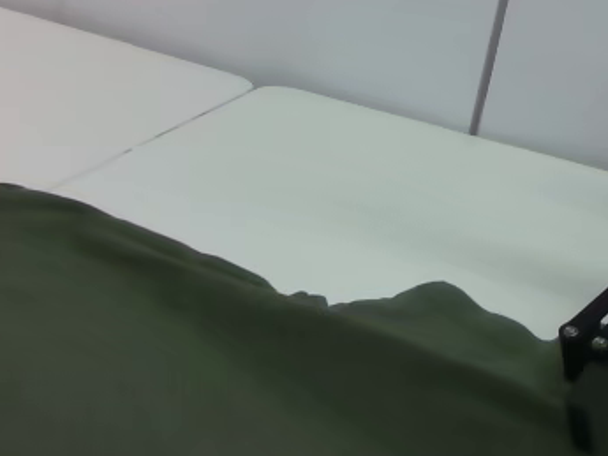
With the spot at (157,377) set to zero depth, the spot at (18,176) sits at 6.7 inches.
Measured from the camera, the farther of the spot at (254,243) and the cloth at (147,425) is the spot at (254,243).
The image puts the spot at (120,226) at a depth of 21.7 inches.
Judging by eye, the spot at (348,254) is 22.7 inches from the camera.
